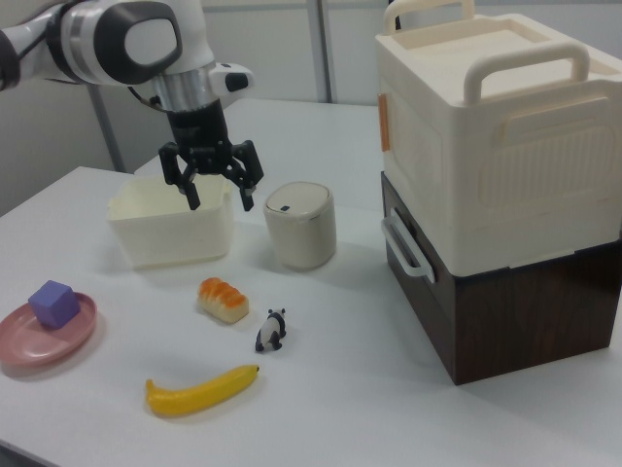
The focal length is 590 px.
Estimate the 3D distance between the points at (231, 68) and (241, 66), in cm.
2.1
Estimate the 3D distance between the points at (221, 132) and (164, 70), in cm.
11.2
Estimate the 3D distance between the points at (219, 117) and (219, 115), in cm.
0.3
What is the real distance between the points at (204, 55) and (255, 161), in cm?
15.7
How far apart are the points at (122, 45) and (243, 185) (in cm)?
25.8
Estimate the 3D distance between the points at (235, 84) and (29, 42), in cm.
24.9
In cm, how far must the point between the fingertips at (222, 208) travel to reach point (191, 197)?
4.8
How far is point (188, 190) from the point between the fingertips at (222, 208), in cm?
5.7
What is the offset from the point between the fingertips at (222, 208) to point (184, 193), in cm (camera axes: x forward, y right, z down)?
-0.1, -5.7, -2.3
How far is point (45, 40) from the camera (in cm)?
69.3
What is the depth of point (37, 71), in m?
0.702
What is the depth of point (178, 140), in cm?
80.3
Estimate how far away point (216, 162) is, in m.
0.821
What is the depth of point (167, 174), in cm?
86.8
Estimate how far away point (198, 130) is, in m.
0.785
